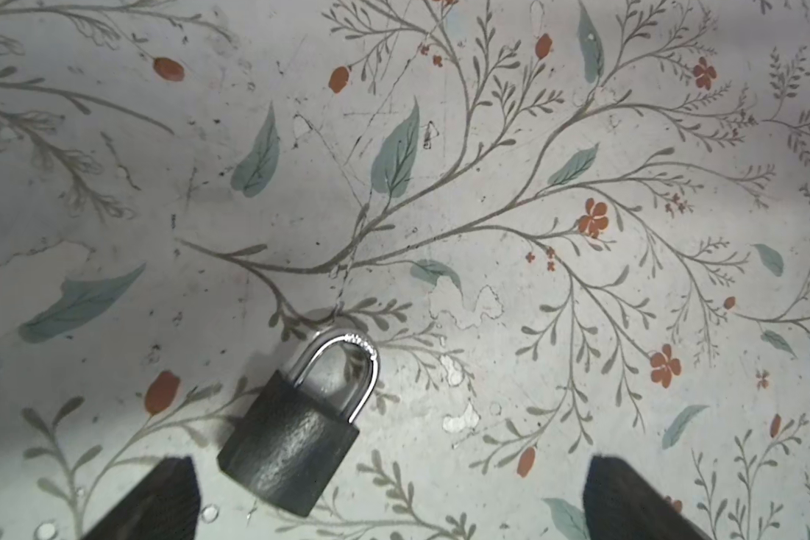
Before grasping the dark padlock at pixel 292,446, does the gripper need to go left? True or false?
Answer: true
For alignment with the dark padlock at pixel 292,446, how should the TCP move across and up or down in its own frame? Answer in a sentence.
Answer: The gripper should go 2.7 centimeters to the left and 3.3 centimeters down.
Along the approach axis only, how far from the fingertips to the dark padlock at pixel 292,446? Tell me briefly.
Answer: 3.5 centimeters.
